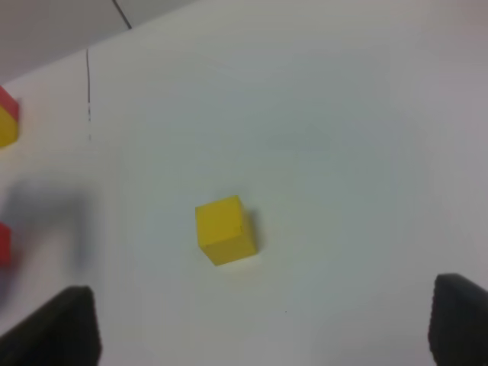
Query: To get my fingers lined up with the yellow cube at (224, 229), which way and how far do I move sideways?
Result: left by 1.9 centimeters
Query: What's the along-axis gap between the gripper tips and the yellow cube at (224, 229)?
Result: approximately 24.6 centimeters
